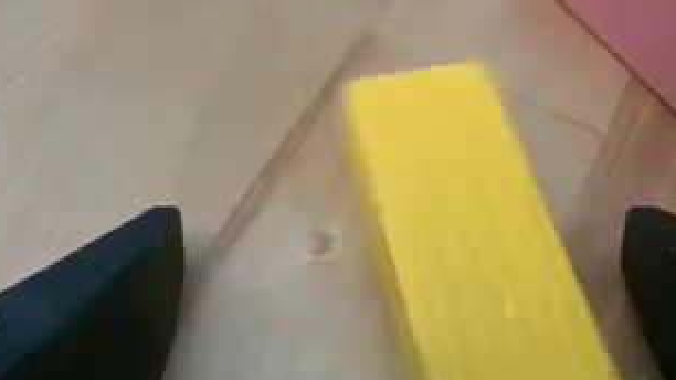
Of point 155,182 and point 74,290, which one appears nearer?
point 74,290

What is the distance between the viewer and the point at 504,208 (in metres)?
0.102

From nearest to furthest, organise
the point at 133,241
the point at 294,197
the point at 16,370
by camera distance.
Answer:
the point at 16,370, the point at 133,241, the point at 294,197

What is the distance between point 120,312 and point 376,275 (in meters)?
0.040

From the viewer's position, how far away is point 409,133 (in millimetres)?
108

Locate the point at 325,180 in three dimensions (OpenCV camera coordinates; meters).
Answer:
(-0.002, -0.002, 0.119)

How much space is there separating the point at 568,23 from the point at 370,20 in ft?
0.126

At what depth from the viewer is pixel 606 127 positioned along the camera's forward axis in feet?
0.413

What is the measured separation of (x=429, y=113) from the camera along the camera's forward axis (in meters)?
0.110

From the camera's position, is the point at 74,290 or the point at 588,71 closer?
the point at 74,290

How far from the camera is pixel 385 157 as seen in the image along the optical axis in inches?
4.17

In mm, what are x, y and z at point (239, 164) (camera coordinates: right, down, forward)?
(-16, -4, 120)

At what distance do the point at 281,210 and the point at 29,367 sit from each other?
0.179ft

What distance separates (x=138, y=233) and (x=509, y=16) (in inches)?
3.26

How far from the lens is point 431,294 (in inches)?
3.77

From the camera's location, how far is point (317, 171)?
12.0 cm

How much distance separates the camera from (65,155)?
0.391ft

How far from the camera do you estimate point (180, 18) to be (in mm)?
134

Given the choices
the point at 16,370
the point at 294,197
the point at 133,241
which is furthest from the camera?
the point at 294,197

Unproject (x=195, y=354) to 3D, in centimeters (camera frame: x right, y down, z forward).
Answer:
(-2.1, 2.3, 10.5)

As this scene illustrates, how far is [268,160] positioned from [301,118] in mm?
10
